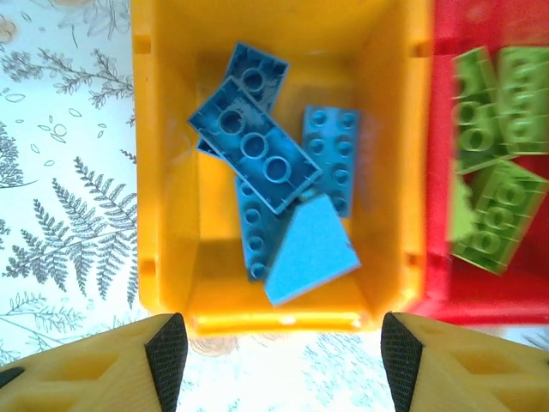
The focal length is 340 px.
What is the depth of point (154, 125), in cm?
13.3
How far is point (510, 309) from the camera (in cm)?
18.4
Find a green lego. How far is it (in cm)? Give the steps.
Location: (508, 192)
Endpoints: (471, 262), (519, 166)
Apparent size = √((519 - 471)² + (262 - 166)²) = 107 px
True size ≈ 6.3 cm
Depth = focal length × true size / apparent size = 340 × 6.3 / 107 = 20.0 cm
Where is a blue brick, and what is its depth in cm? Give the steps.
Location: (233, 124)
Endpoints: (209, 99), (299, 193)
Apparent size = √((299 - 209)² + (193 - 99)²) = 130 px
True size ≈ 6.4 cm
Depth = focal length × true size / apparent size = 340 × 6.4 / 130 = 16.7 cm
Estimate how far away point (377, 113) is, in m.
0.168
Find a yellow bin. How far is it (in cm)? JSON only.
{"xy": [357, 53], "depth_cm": 19.7}
